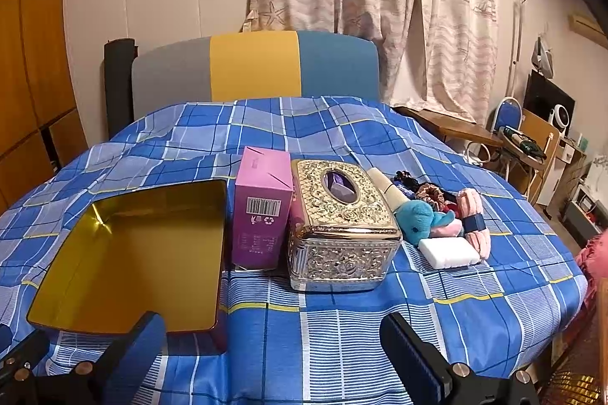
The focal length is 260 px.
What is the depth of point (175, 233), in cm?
39.8
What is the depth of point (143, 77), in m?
0.893
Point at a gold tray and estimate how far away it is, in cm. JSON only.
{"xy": [142, 251], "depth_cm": 36.8}
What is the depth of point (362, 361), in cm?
23.7
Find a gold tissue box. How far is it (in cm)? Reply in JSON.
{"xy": [345, 240], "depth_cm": 25.1}
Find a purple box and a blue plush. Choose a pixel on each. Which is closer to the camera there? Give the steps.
Purple box: at (263, 192), depth ~ 25.6 cm
Blue plush: at (415, 217), depth ~ 35.3 cm
Compare the depths: 25.6 < 35.3
Closer: purple box
